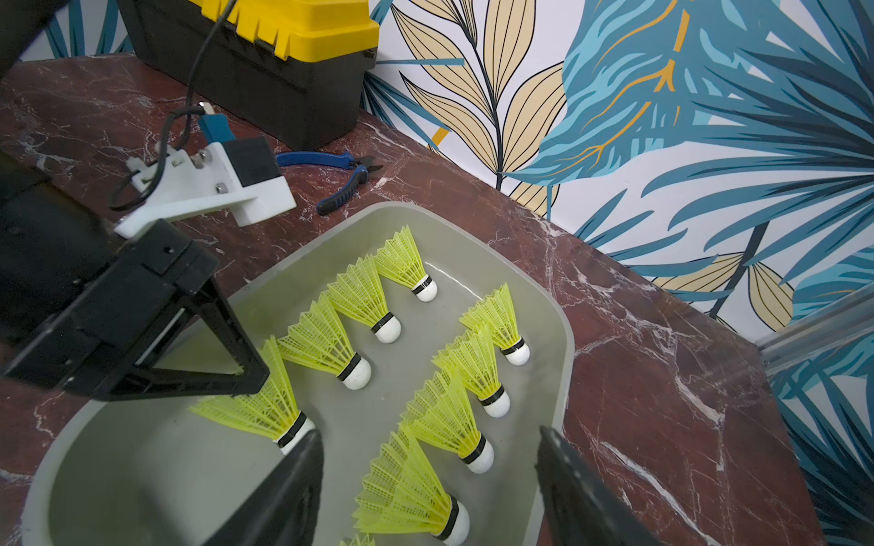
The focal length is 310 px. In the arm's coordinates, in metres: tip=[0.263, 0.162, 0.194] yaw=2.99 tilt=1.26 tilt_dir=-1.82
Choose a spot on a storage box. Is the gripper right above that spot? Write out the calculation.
Storage box: pixel (142, 472)
Spot straight below the gripper: (360, 525)
Error right in the picture ≈ -0.144 m
Error up in the picture ≈ 0.022 m
Picture right, in the arm's axes = (cos(yaw), sin(yaw)) = (cos(2.99), sin(2.99)) = (-0.989, 0.151)
Picture up, in the arm's axes = (-sin(yaw), cos(yaw)) = (-0.151, -0.989)
Move = error right · picture right + error up · picture up = -0.144 · (-0.989, 0.151) + 0.022 · (-0.151, -0.989) = (0.139, -0.044) m
New position = tip + move = (0.263, 0.162) + (0.139, -0.044) = (0.402, 0.118) m
Distance to move = √(0.139² + (-0.044)²) = 0.146 m
Lined up (within 0.02 m)? 0.146 ≥ 0.02, so no
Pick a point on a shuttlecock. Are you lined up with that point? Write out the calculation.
Shuttlecock: pixel (265, 406)
Spot straight below the gripper: (360, 525)
Error right in the picture ≈ -0.079 m
Error up in the picture ≈ 0.057 m
Picture right, in the arm's axes = (cos(yaw), sin(yaw)) = (cos(2.99), sin(2.99)) = (-0.989, 0.151)
Picture up, in the arm's axes = (-sin(yaw), cos(yaw)) = (-0.151, -0.989)
Move = error right · picture right + error up · picture up = -0.079 · (-0.989, 0.151) + 0.057 · (-0.151, -0.989) = (0.070, -0.068) m
New position = tip + move = (0.263, 0.162) + (0.070, -0.068) = (0.333, 0.094) m
Distance to move = √(0.070² + (-0.068)²) = 0.098 m
Lined up (within 0.02 m)? 0.098 ≥ 0.02, so no
